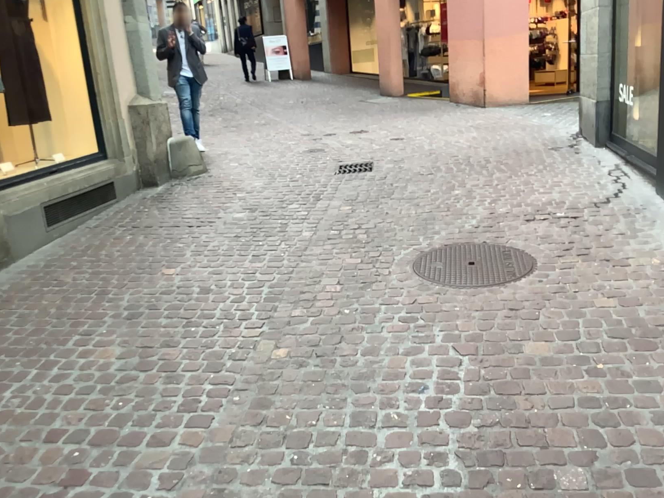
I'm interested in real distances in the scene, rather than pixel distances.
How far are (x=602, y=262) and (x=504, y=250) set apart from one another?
0.58m

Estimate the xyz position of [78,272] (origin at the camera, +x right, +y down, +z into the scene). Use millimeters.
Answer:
(-1660, 150, 4256)

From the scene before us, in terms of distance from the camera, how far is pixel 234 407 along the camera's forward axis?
2.63 m

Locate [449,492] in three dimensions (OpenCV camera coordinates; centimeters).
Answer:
(36, 75, 203)

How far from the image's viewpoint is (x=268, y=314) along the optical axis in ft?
11.2

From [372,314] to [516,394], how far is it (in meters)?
0.99

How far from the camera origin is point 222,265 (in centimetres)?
418

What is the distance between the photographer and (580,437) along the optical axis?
219 centimetres

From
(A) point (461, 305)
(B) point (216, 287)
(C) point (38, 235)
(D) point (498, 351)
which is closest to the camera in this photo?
(D) point (498, 351)

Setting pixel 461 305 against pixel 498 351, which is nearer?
pixel 498 351

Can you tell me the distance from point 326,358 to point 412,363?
0.39m

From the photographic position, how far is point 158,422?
2578 mm

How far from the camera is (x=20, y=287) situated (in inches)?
159

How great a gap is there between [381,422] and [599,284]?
1556 millimetres

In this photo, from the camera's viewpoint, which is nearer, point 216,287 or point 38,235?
point 216,287

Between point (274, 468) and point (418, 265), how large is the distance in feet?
6.27

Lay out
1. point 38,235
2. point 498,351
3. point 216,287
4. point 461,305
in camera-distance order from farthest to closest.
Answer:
point 38,235
point 216,287
point 461,305
point 498,351

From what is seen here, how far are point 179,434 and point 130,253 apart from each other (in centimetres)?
230

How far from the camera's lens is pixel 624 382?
2462 millimetres

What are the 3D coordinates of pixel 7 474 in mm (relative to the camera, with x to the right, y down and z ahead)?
(-1151, 800, 2329)

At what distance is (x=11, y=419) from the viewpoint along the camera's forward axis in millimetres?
2667

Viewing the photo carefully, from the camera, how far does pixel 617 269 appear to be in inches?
137

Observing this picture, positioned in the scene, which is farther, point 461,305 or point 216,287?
point 216,287
